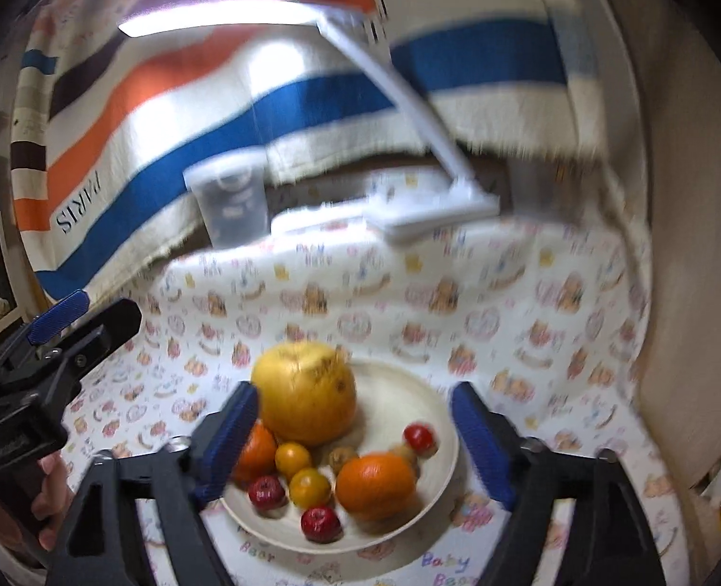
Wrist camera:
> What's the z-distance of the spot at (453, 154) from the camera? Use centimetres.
25.5
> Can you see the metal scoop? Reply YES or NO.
NO
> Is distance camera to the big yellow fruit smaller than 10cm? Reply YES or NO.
NO
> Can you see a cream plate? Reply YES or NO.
YES
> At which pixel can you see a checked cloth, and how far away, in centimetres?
not in the image
